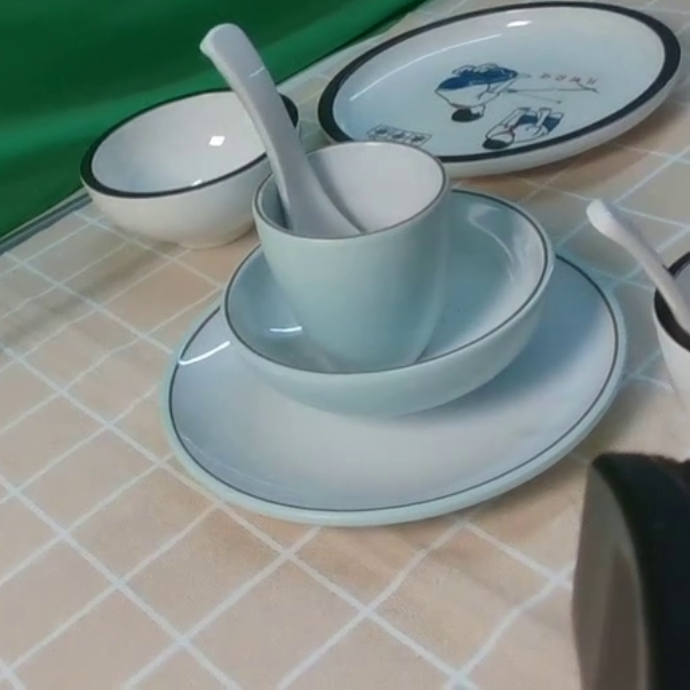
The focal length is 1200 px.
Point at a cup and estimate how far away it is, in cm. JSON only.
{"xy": [362, 280], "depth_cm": 43.0}
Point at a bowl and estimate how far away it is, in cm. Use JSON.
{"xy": [160, 140], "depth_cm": 64.3}
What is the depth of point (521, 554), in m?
0.39
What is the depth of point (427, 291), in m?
0.45
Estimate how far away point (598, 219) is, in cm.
34.1
